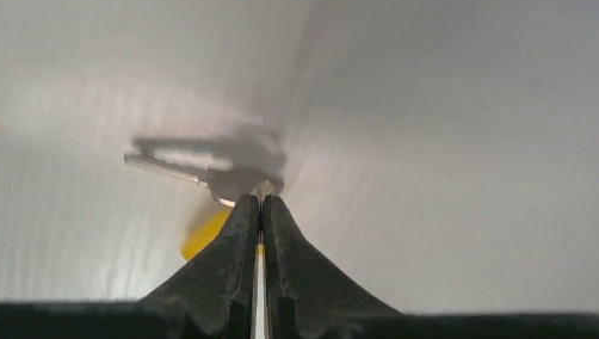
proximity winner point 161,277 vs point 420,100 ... Point 420,100.
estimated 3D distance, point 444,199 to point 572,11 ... 0.070 m.
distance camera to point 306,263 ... 0.094 m.
